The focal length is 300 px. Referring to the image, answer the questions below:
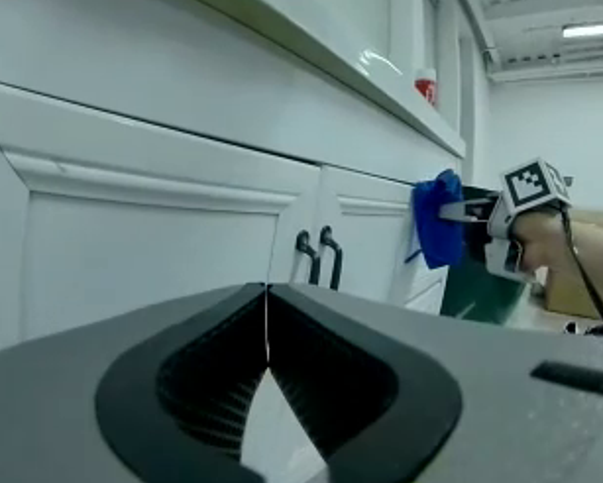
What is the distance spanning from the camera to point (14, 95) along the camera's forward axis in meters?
0.095

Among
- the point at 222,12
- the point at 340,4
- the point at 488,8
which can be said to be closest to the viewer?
the point at 222,12

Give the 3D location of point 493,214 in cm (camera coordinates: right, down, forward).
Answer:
(26.5, -2.2, 38.4)

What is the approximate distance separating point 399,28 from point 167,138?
2062 mm

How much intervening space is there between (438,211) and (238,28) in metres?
0.428

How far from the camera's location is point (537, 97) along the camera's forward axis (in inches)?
137.76

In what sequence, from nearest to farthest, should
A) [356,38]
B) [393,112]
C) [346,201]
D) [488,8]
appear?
[356,38] < [346,201] < [393,112] < [488,8]

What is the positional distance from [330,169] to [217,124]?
0.494 feet

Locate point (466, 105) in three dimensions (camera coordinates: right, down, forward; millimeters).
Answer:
(1930, -1424, 2932)

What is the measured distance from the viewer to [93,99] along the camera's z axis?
126mm

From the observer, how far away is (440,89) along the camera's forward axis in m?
2.417

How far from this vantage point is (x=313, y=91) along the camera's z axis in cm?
26.1

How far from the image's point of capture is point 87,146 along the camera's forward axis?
0.132 metres

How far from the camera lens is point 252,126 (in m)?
0.217

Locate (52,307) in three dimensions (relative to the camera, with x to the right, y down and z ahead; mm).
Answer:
(-141, 49, 146)

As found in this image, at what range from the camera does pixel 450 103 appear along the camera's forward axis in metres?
2.420

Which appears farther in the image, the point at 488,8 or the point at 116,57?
the point at 488,8

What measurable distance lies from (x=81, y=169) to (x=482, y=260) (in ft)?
1.649

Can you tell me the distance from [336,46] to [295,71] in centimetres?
4.6

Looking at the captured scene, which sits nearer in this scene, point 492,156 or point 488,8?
point 488,8

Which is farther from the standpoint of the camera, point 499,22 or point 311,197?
point 499,22

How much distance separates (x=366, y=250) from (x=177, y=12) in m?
0.364

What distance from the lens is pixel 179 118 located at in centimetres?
16.9
